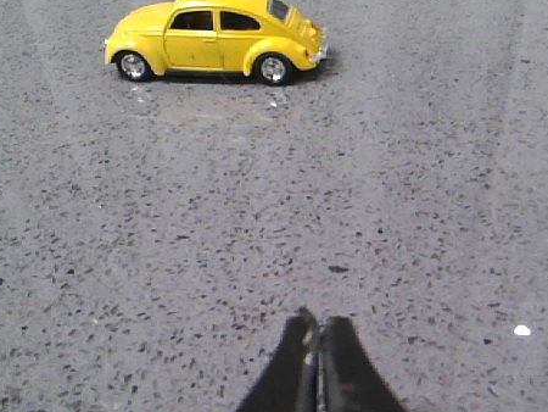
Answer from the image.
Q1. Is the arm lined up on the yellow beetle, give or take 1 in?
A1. No.

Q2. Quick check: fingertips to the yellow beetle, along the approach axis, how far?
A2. 7.7 in.

